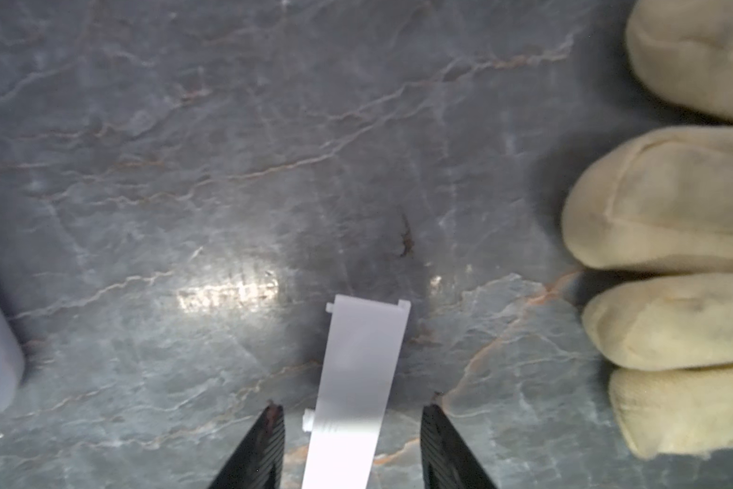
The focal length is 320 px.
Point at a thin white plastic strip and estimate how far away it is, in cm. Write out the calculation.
Position in the image: (368, 325)
Endpoints: (315, 410), (382, 419)
Apparent span = sqrt((382 - 315)^2 + (419 - 410)^2) = 68 px
Physical span ≈ 2.4 cm
Distance = focal length * physical span / apparent span = 320 * 2.4 / 68 = 11.3 cm
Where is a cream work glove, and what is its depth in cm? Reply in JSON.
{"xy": [684, 207], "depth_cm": 8.0}
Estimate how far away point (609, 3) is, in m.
0.08
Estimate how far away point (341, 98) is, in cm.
8.7
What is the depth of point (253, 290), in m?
0.10
